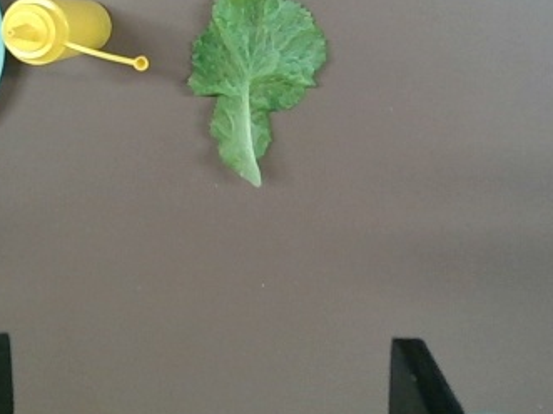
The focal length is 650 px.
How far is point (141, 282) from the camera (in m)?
0.629
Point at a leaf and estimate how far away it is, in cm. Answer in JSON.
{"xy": [263, 47], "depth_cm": 57.2}
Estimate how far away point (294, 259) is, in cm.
62.2
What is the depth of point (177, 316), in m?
0.634
